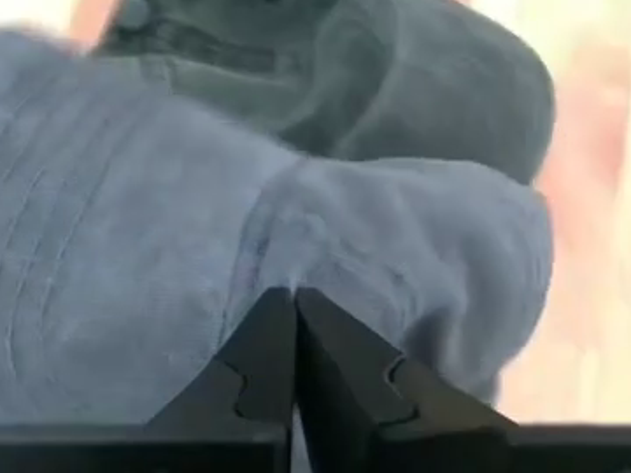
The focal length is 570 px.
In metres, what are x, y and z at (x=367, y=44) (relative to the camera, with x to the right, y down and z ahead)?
(0.022, -0.082, 0.246)

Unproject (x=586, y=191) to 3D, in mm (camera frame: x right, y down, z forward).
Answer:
(143, -24, 323)

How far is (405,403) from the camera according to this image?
0.065 metres

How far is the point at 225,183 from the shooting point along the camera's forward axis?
0.119 m

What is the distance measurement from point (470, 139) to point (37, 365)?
0.651 ft

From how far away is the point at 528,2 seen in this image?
339 millimetres

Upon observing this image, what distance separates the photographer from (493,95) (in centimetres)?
25.4

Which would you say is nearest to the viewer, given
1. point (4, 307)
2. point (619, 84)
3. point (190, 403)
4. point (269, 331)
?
point (190, 403)

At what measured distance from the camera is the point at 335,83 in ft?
0.796

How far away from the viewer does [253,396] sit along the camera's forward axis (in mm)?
65

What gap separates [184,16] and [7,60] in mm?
142

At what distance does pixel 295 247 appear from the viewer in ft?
0.384

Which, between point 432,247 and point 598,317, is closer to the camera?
point 432,247

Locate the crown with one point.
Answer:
(265, 277)

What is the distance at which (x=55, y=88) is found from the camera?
11.5 centimetres

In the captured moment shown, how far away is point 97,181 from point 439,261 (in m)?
0.076

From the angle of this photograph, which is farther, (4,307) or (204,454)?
(4,307)

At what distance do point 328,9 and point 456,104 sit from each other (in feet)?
0.225
